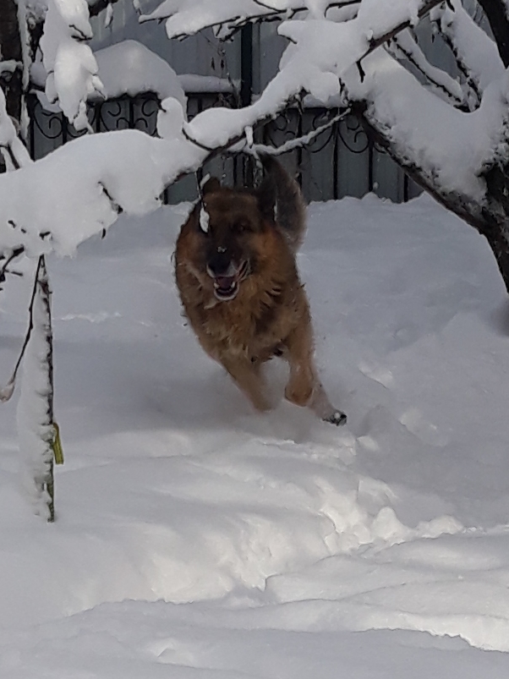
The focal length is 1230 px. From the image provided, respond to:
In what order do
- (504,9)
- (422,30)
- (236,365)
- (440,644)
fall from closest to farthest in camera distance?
(440,644) → (236,365) → (504,9) → (422,30)

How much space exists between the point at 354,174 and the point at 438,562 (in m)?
7.53

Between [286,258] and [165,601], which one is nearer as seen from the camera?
[165,601]

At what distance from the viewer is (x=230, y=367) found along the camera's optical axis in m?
4.95

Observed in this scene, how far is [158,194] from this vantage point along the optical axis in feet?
9.56

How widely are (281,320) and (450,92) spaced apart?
2705 millimetres

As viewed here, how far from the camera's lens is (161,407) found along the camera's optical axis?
4844mm

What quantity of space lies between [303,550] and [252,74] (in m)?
7.69

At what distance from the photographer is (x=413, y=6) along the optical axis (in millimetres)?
3050

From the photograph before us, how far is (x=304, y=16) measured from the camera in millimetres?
4446

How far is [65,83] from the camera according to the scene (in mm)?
3223

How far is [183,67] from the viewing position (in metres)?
11.2

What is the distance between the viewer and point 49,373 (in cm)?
338

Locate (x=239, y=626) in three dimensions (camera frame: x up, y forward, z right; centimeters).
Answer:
(-66, 286, -4)

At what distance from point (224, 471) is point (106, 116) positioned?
7111mm

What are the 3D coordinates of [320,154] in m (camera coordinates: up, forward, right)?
(1.63, 10.77, 0.58)

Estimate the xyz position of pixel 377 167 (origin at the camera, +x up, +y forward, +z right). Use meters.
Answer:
(1.50, 10.71, 1.07)

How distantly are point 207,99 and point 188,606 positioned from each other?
8.20 meters

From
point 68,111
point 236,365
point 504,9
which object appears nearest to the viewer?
point 68,111

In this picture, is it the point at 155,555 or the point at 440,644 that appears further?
the point at 155,555

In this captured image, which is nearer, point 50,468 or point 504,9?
point 50,468

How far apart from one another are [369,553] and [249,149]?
1.28m

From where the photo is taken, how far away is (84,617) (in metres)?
2.82
